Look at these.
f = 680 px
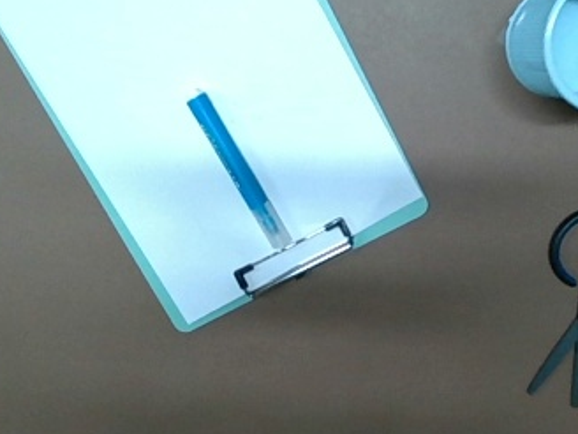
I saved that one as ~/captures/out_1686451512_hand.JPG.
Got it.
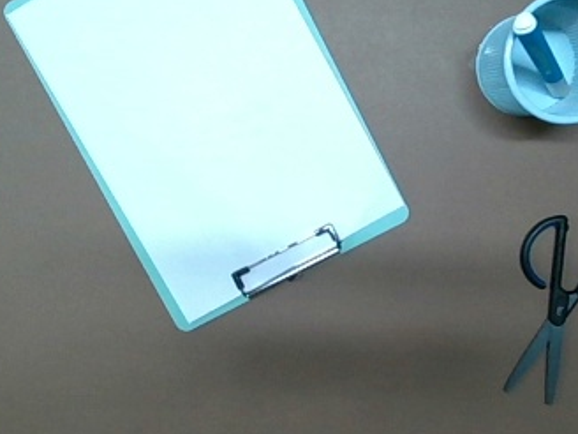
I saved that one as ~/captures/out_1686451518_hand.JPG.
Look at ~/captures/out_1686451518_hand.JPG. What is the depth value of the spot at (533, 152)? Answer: 56 centimetres.
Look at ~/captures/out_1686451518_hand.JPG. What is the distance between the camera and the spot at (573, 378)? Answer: 58 centimetres.
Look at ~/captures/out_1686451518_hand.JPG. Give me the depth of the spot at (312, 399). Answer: 59 centimetres.
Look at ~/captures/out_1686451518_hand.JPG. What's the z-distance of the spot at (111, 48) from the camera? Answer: 57 centimetres.
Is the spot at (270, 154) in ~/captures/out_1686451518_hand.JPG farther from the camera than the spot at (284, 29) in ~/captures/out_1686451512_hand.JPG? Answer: Yep.
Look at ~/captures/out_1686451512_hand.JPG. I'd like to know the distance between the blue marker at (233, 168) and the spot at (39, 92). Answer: 16 centimetres.
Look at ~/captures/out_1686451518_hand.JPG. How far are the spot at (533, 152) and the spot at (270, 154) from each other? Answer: 22 centimetres.
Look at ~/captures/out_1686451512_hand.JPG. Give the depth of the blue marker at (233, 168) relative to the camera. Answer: 50 centimetres.
